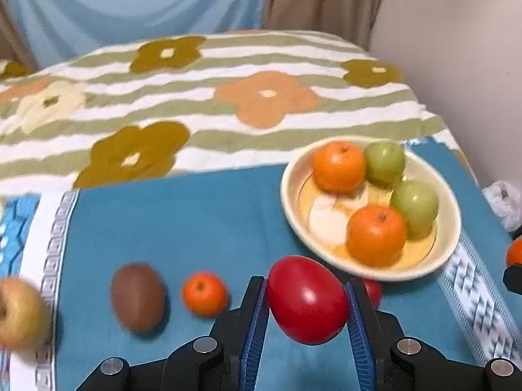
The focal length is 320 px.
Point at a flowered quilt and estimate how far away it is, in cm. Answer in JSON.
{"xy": [195, 102], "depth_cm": 76.6}
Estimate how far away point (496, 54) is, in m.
0.74
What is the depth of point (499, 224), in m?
0.36
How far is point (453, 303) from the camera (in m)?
0.29
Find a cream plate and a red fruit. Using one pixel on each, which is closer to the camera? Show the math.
Cream plate: pixel (316, 217), depth ≈ 33.3 cm
Red fruit: pixel (305, 295), depth ≈ 10.1 cm
Comparison: 10.1 < 33.3
Answer: red fruit
